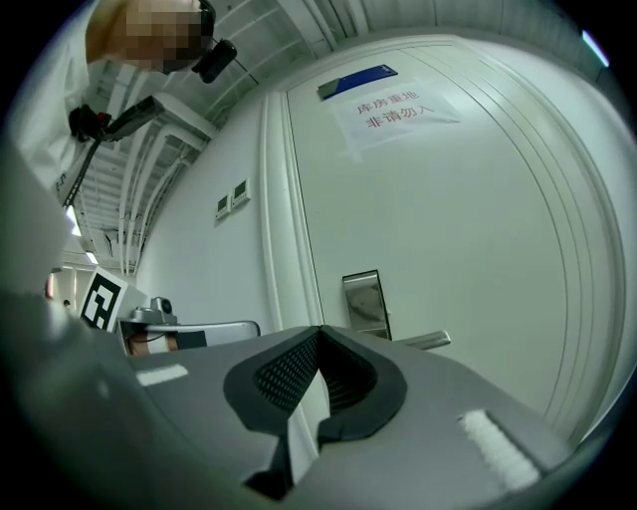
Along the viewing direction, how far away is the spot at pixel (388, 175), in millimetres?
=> 274 millimetres.
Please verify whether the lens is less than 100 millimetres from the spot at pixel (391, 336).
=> No.
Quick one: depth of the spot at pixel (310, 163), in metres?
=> Estimated at 0.362 metres.
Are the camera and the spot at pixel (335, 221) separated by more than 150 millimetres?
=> Yes.
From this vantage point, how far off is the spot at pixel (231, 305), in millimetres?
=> Roughly 425 millimetres from the viewpoint.
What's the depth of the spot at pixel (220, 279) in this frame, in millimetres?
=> I'd say 465 millimetres.
